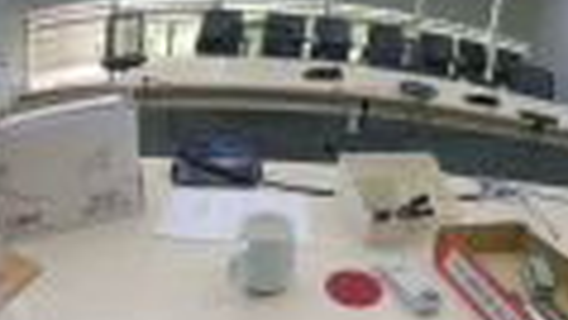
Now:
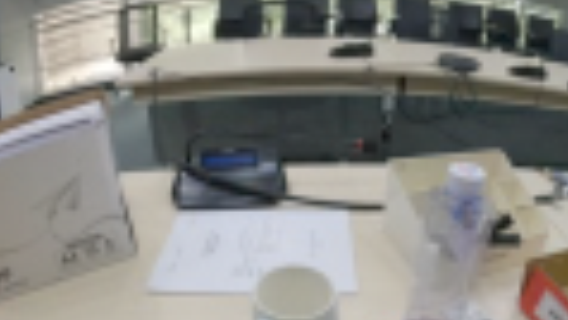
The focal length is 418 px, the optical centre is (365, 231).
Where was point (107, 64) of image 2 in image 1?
[92, 69]
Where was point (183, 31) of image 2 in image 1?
[165, 44]
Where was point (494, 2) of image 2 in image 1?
[466, 35]
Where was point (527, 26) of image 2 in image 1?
[495, 58]
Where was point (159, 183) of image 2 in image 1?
[160, 166]
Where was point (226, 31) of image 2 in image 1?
[207, 46]
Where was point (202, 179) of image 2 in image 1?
[196, 164]
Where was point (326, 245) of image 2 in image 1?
[290, 216]
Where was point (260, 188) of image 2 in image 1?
[241, 174]
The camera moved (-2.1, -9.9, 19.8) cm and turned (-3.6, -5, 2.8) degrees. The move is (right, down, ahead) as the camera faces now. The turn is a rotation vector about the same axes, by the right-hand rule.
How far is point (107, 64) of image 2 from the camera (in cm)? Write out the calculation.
In image 1: (92, 69)
Lens distortion: too large to triangulate
Depth by eye ≈ 403.3 cm
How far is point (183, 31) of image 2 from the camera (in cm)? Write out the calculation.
In image 1: (165, 44)
Lens distortion: too large to triangulate
Depth by eye ≈ 419.5 cm
